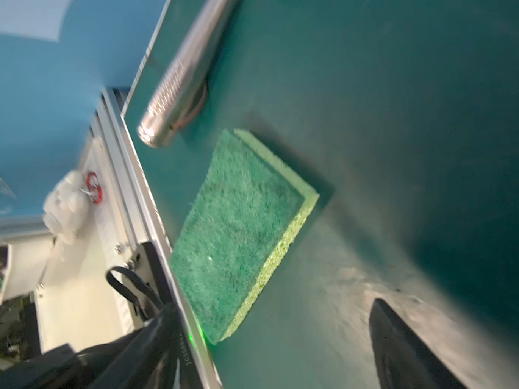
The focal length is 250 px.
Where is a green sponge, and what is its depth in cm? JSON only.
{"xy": [253, 205], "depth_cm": 15.7}
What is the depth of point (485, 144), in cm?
10.3
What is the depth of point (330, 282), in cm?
14.5
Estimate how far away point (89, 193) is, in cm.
35.4
